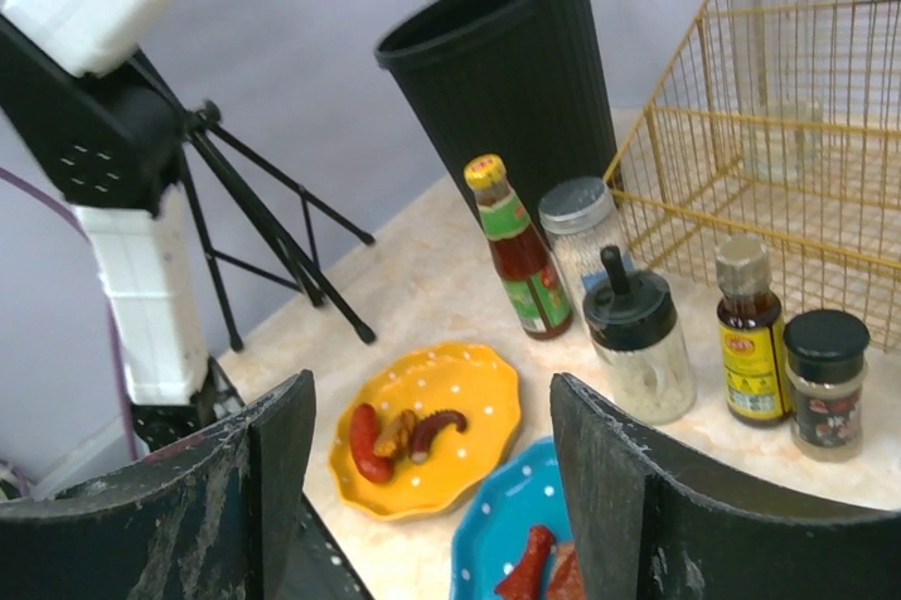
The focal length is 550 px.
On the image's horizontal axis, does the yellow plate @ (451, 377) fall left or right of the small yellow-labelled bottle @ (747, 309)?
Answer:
left
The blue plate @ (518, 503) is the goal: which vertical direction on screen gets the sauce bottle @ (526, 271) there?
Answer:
down
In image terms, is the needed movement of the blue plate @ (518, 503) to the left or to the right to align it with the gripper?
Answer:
left
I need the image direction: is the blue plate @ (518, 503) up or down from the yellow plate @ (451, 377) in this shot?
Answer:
down
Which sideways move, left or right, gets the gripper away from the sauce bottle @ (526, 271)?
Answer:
left
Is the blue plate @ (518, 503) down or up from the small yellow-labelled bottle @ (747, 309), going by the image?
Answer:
down
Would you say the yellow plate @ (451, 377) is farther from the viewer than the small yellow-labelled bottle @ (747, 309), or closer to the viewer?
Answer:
farther
